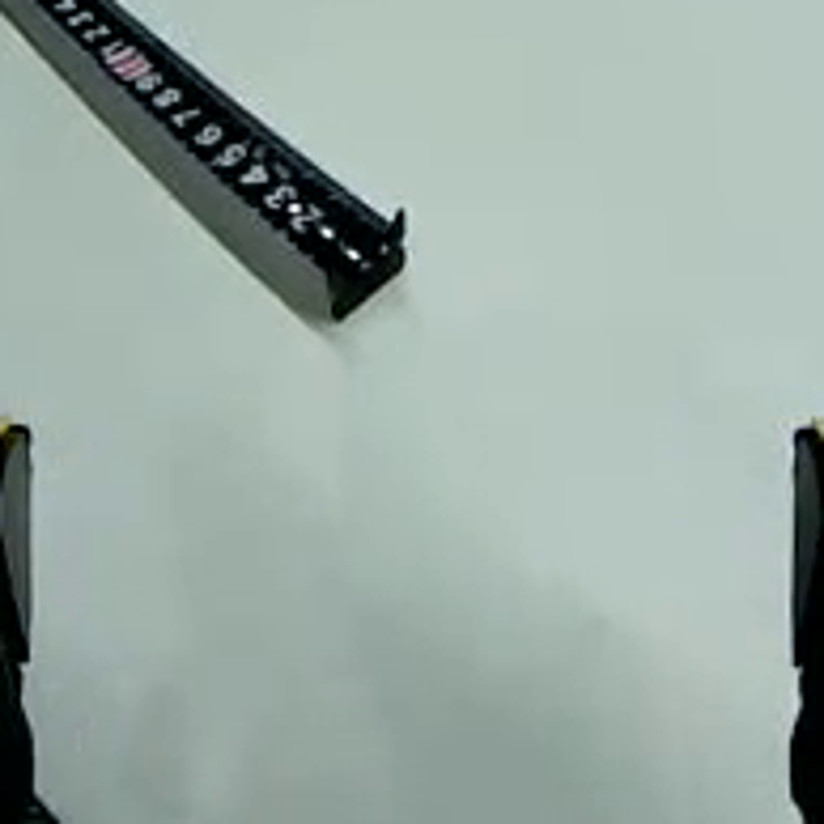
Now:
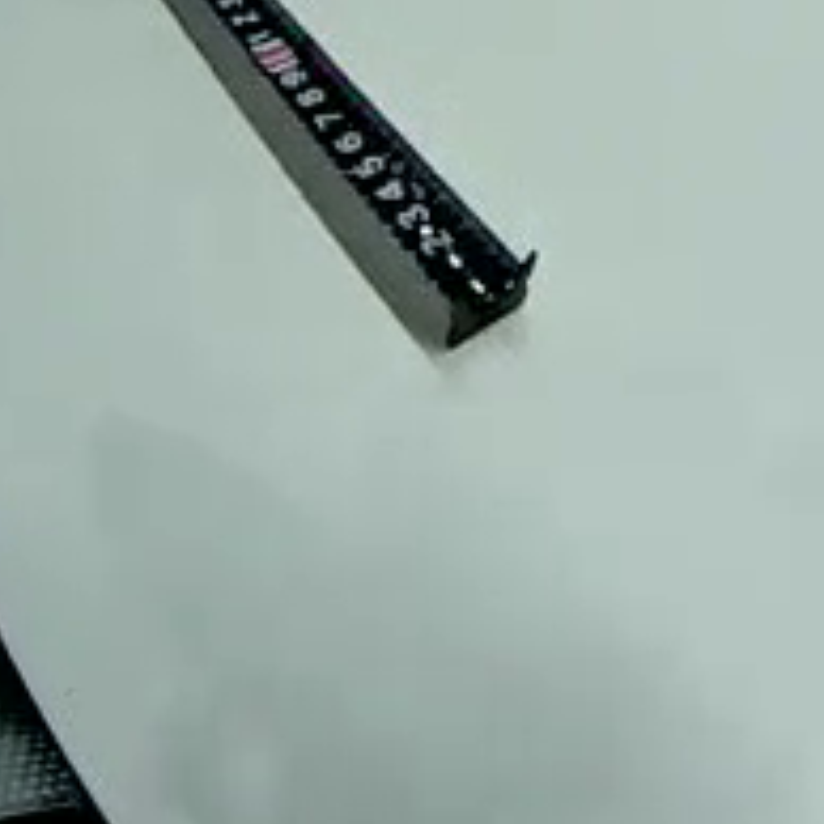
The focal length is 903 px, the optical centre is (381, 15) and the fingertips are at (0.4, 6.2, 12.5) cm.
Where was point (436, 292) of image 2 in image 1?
[311, 266]
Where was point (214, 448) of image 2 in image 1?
[116, 448]
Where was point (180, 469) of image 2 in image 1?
[86, 473]
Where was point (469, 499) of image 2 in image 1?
[376, 465]
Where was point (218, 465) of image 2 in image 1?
[122, 464]
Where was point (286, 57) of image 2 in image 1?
[139, 63]
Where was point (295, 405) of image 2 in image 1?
[189, 397]
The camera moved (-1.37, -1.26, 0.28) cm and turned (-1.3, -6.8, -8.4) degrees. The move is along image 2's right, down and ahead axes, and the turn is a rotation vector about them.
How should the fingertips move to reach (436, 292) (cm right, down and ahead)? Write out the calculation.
Match in image 1: (311, 266)
Lens distortion: too large to triangulate
Depth: about 21.0 cm
Right of the camera: about 1.3 cm
Down from the camera: about 6.7 cm
From the fingertips = (right, down, depth) - fingertips = (1.3, 6.7, 21.0) - (0.4, 6.2, 12.5) = (0.9, 0.5, 8.5) cm
Between the fingers? no
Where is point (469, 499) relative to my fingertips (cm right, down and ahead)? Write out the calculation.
Match in image 1: (376, 465)
Lens distortion: too large to triangulate
Depth: about 18.4 cm
Right of the camera: about 2.0 cm
Down from the camera: about 11.0 cm
From the fingertips = (right, down, depth) - fingertips = (2.0, 11.0, 18.4) - (0.4, 6.2, 12.5) = (1.6, 4.8, 5.9) cm
Between the fingers? no
